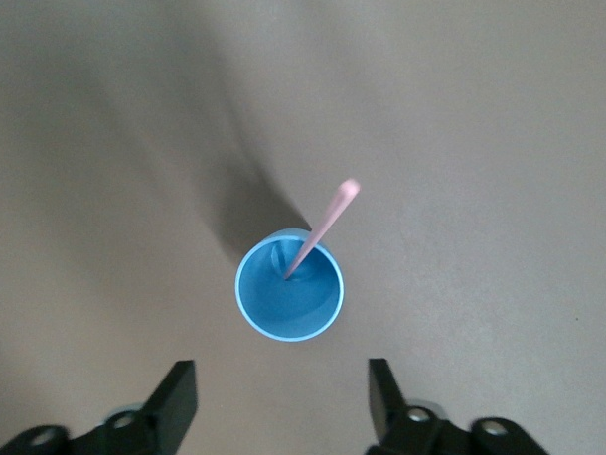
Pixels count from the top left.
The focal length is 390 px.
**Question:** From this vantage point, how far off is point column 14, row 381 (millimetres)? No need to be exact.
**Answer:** Estimated at 406 millimetres.

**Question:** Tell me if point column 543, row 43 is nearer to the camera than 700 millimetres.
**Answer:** Yes.

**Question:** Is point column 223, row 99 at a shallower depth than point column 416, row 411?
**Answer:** No.

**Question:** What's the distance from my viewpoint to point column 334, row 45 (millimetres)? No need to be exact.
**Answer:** 341 millimetres or so.

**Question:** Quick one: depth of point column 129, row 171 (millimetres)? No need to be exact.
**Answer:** About 366 millimetres.

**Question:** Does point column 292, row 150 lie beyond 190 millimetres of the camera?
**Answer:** Yes.

